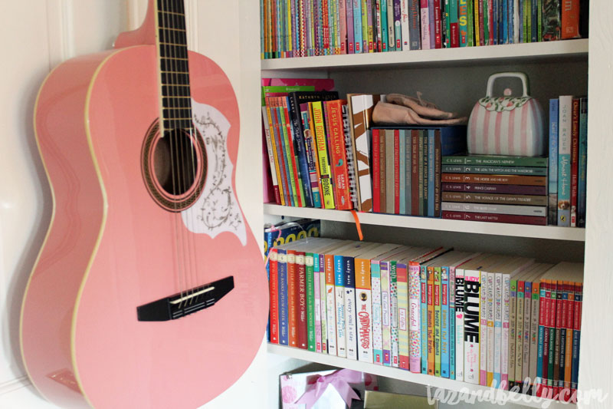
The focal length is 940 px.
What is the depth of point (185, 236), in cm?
149.6
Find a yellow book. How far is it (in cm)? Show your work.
Pixel: (322, 154)
Edge pixels: (316, 101), (329, 208)
Apparent size = √((329 - 316)² + (208 - 101)²) = 108 px
Physical size ≈ 19.9 cm
Distance from the camera = focal length · physical size / apparent size = 940 · 19.9 / 108 = 173.2 cm
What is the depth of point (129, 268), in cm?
141.2
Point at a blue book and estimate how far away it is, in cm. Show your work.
Pixel: (581, 165)
Edge pixels: (580, 226), (583, 97)
Apparent size = √((583 - 580)² + (226 - 97)²) = 129 px
Physical size ≈ 20.6 cm
Distance from the camera = focal length · physical size / apparent size = 940 · 20.6 / 129 = 150.1 cm
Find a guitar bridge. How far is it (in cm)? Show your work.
Pixel: (185, 301)
Edge pixels: (138, 318), (234, 285)
Apparent size = √((234 - 138)² + (318 - 285)²) = 102 px
Physical size ≈ 16.2 cm
Distance from the camera = focal length · physical size / apparent size = 940 · 16.2 / 102 = 149.3 cm
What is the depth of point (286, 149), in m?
1.779
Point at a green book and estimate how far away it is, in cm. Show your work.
Pixel: (495, 160)
Edge pixels: (443, 159), (547, 162)
Apparent size = √((547 - 443)² + (162 - 159)²) = 104 px
Physical size ≈ 17.5 cm
Distance from the camera = focal length · physical size / apparent size = 940 · 17.5 / 104 = 158.2 cm
